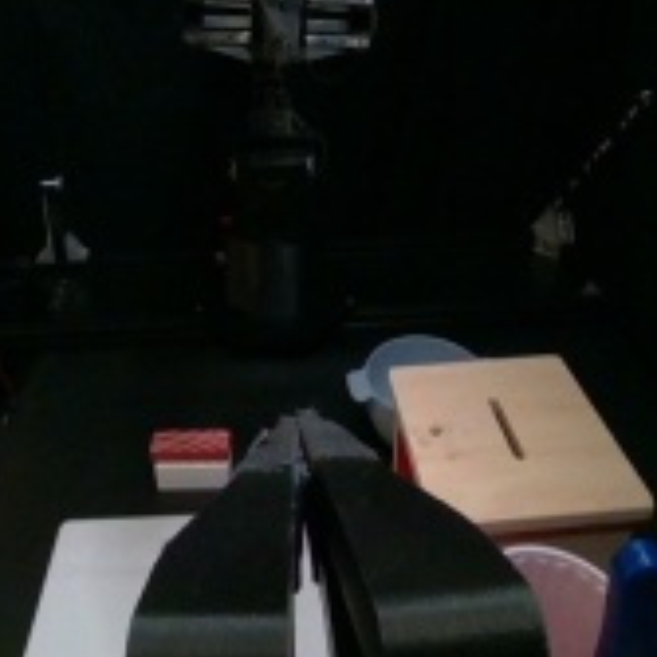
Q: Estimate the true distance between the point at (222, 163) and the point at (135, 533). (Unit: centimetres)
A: Just about 52.2 cm.
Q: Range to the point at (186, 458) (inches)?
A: The camera is 22.6 in from the point at (186, 458).
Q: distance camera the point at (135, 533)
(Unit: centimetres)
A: 53.0 cm or so.
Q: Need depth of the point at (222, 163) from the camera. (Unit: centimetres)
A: 93.8 cm from the camera.
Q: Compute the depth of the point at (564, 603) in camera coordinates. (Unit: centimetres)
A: I'd estimate 39.5 cm.
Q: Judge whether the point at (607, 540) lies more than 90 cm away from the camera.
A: No
